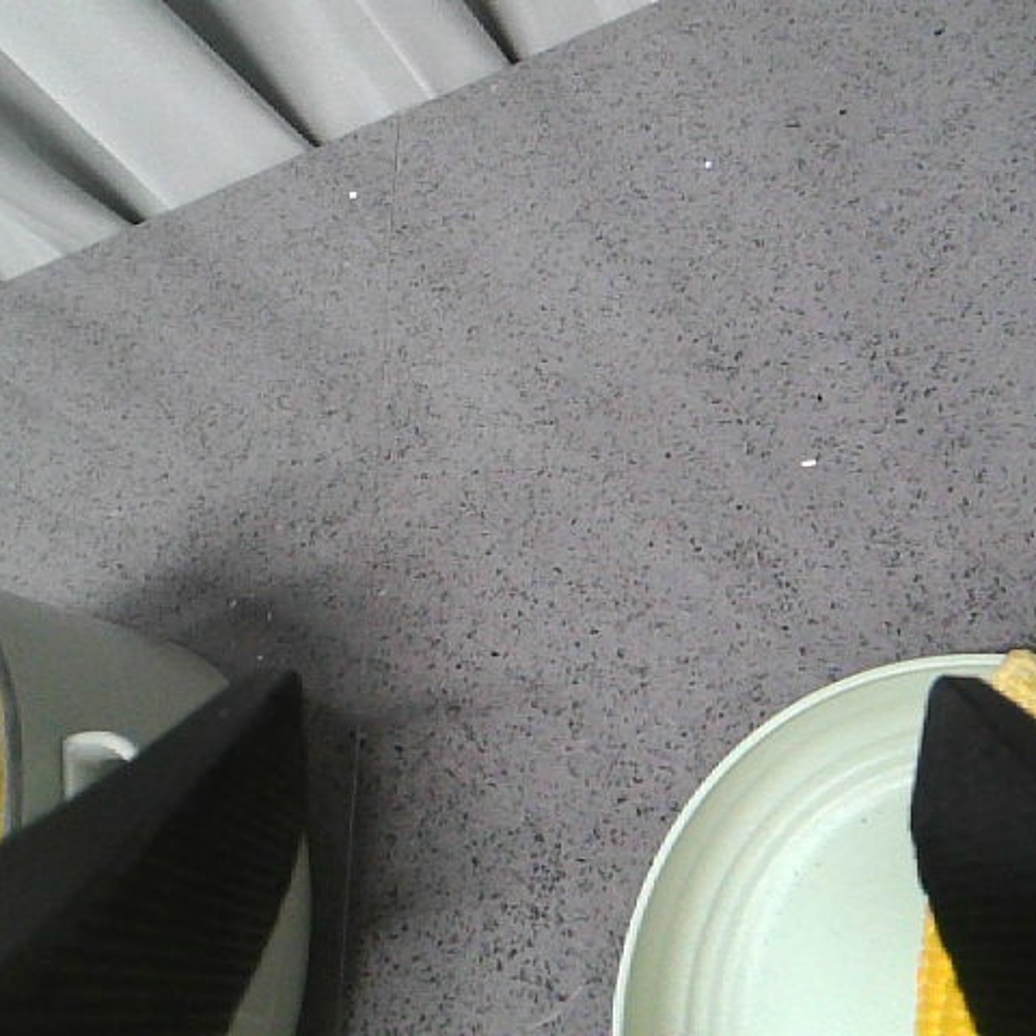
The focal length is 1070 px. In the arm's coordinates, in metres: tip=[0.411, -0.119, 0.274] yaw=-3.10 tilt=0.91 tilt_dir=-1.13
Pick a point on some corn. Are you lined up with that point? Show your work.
Corn: pixel (1024, 678)
Spot straight below the gripper: (953, 905)
Offset right in the picture ≈ 0.030 m
Offset up in the picture ≈ 0.050 m
Picture right, in the arm's axes = (cos(yaw), sin(yaw)) = (cos(-3.10), sin(-3.10)) = (-0.999, -0.042)
Picture up, in the arm's axes = (-sin(yaw), cos(yaw)) = (0.042, -0.999)
Move = offset right × picture right + offset up × picture up = 0.030 × (-0.999, -0.042) + 0.050 × (0.042, -0.999) = (-0.028, -0.051) m
Goal = tip + move = (0.411, -0.119) + (-0.028, -0.051) = (0.383, -0.170) m
Distance to move = √((-0.028)² + (-0.051)²) = 0.058 m
Lined up (within 0.02 m)? 0.058 ≥ 0.02, so no
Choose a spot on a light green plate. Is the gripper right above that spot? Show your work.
Light green plate: pixel (775, 927)
Spot straight below the gripper: (953, 905)
Offset right in the picture ≈ -0.047 m
Offset up in the picture ≈ -0.005 m
Picture right, in the arm's axes = (cos(yaw), sin(yaw)) = (cos(-3.10), sin(-3.10)) = (-0.999, -0.042)
Picture up, in the arm's axes = (-sin(yaw), cos(yaw)) = (0.042, -0.999)
Move = offset right × picture right + offset up × picture up = -0.047 × (-0.999, -0.042) + (-0.005) × (0.042, -0.999) = (0.047, 0.007) m
Goal = tip + move = (0.411, -0.119) + (0.047, 0.007) = (0.458, -0.112) m
Distance to move = √(0.047² + 0.007²) = 0.048 m
Lined up (within 0.02 m)? 0.048 ≥ 0.02, so no
